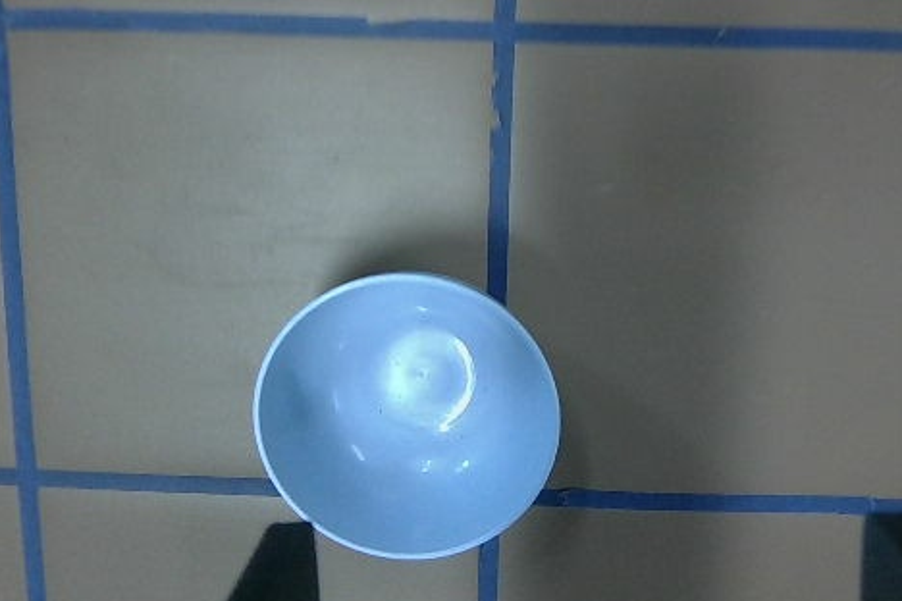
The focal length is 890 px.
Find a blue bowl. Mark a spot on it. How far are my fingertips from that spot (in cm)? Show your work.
Where the fingertips would meet: at (583, 537), depth ≈ 16.0 cm
Blue bowl: at (407, 405), depth ≈ 45.3 cm
Forward = object depth − fingertip depth = 45.3 − 16.0 = 29.3 cm
Right of the fingertips ≈ -6.6 cm
Down from the fingertips ≈ 3.8 cm
Total distance = √(forward² + right² + down²) = √(29.3² + (-6.6)² + 3.8²) = 30.3 cm
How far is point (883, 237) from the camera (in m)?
0.431
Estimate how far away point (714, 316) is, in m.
0.442
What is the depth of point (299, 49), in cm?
42.0
